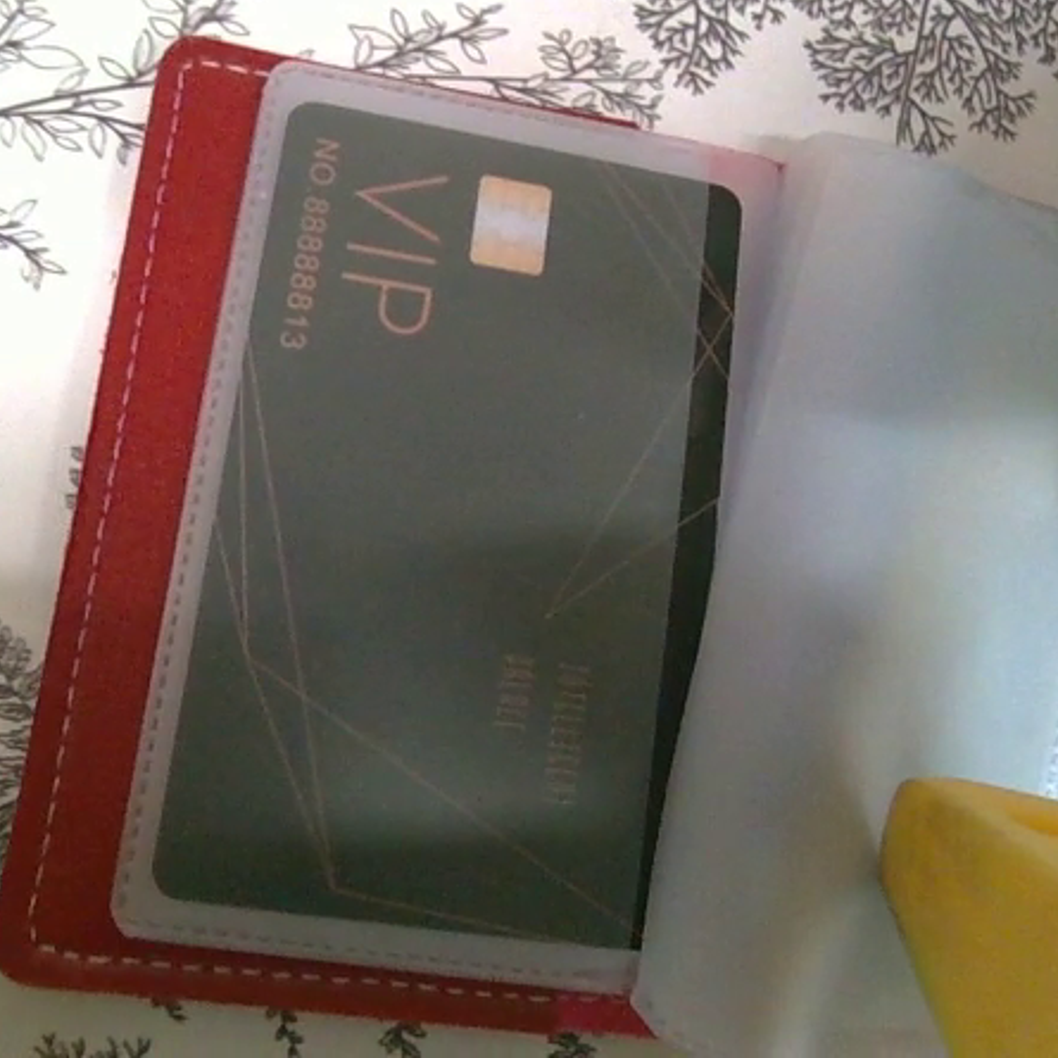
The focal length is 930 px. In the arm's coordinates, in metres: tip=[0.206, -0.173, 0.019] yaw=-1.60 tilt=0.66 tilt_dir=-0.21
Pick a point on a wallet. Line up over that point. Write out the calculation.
Wallet: at (388, 564)
Going straight down, the gripper lands at: (424, 824)
Error right in the picture ≈ -0.004 m
Error up in the picture ≈ 0.027 m
Picture right, in the arm's axes = (cos(yaw), sin(yaw)) = (cos(-1.60), sin(-1.60)) = (-0.029, -1.000)
Picture up, in the arm's axes = (-sin(yaw), cos(yaw)) = (1.000, -0.029)
Move = error right · picture right + error up · picture up = -0.004 · (-0.029, -1.000) + 0.027 · (1.000, -0.029) = (0.027, 0.003) m
Goal = tip + move = (0.206, -0.173) + (0.027, 0.003) = (0.233, -0.170) m
Length of the move = √(0.027² + 0.003²) = 0.027 m
Lined up to begin with (within 0.02 m)? 0.027 ≥ 0.02, so no
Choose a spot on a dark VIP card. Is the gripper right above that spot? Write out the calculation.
Dark VIP card: at (462, 552)
Going straight down, the gripper lands at: (424, 824)
Error right in the picture ≈ 0.004 m
Error up in the picture ≈ 0.028 m
Picture right, in the arm's axes = (cos(yaw), sin(yaw)) = (cos(-1.60), sin(-1.60)) = (-0.029, -1.000)
Picture up, in the arm's axes = (-sin(yaw), cos(yaw)) = (1.000, -0.029)
Move = error right · picture right + error up · picture up = 0.004 · (-0.029, -1.000) + 0.028 · (1.000, -0.029) = (0.028, -0.005) m
Goal = tip + move = (0.206, -0.173) + (0.028, -0.005) = (0.234, -0.178) m
Length of the move = √(0.028² + (-0.005)²) = 0.028 m
Lined up (within 0.02 m)? 0.028 ≥ 0.02, so no
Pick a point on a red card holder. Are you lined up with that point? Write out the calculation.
Red card holder: at (55, 937)
Going straight down, the gripper lands at: (424, 824)
Error right in the picture ≈ -0.037 m
Error up in the picture ≈ -0.010 m
Picture right, in the arm's axes = (cos(yaw), sin(yaw)) = (cos(-1.60), sin(-1.60)) = (-0.029, -1.000)
Picture up, in the arm's axes = (-sin(yaw), cos(yaw)) = (1.000, -0.029)
Move = error right · picture right + error up · picture up = -0.037 · (-0.029, -1.000) + (-0.010) · (1.000, -0.029) = (-0.009, 0.037) m
Goal = tip + move = (0.206, -0.173) + (-0.009, 0.037) = (0.197, -0.136) m
Length of the move = √((-0.009)² + 0.037²) = 0.038 m
Lined up (within 0.02 m)? 0.038 ≥ 0.02, so no
